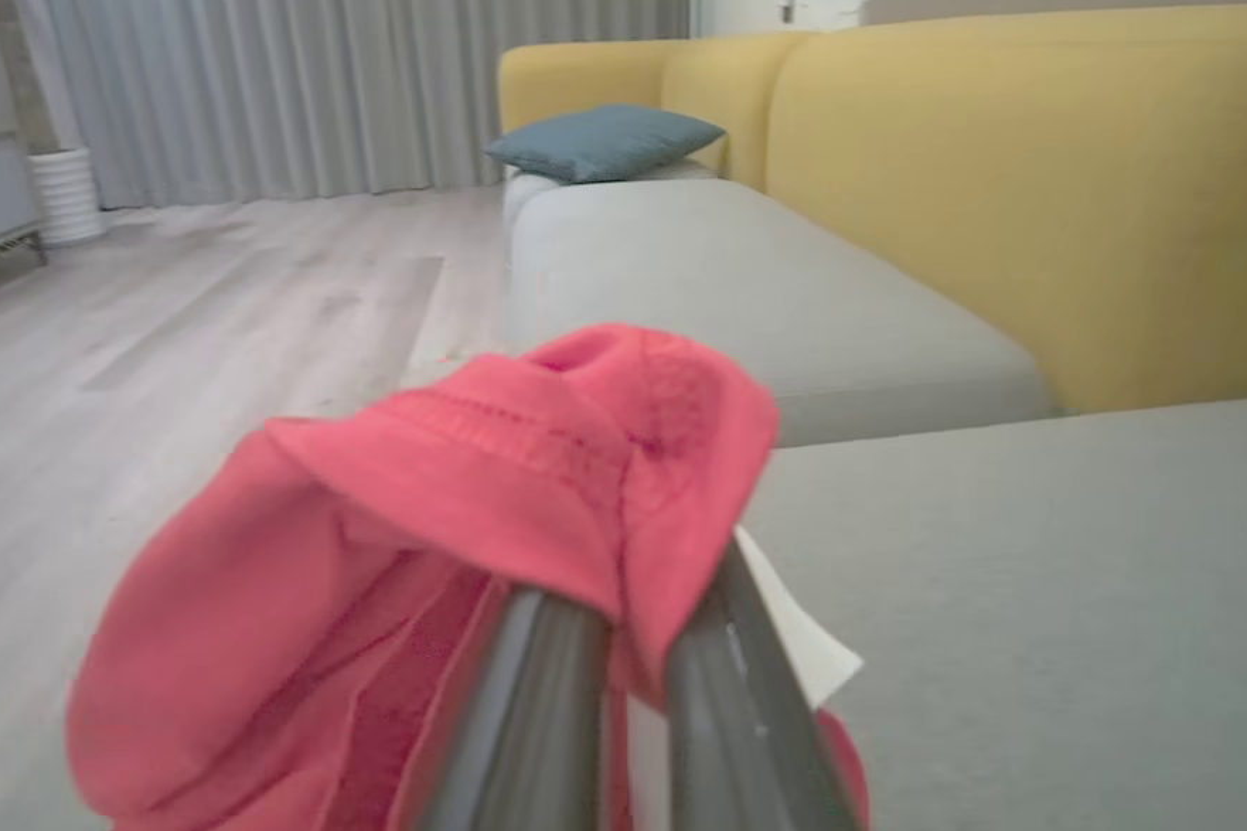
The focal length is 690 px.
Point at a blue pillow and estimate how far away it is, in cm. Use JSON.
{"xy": [592, 146], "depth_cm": 169.6}
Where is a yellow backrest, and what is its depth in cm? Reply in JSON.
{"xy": [1140, 174], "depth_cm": 64.5}
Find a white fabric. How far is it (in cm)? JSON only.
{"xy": [687, 259], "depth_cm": 97.3}
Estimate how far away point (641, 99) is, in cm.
277.9
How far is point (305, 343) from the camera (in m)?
1.725
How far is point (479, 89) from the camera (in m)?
3.548
